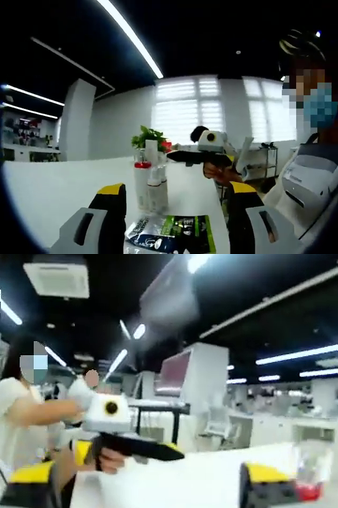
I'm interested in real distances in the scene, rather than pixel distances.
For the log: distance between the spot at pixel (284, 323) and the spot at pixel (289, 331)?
0.37 meters
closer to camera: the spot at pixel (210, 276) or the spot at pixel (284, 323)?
the spot at pixel (210, 276)
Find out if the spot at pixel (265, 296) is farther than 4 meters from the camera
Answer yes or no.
no
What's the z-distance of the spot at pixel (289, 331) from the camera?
3.68 meters
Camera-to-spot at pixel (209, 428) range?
3.50 meters
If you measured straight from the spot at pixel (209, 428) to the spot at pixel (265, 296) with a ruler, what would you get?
2.53 meters
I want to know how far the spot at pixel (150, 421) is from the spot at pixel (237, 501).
1.61 meters
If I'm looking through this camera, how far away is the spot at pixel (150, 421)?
1.89 meters
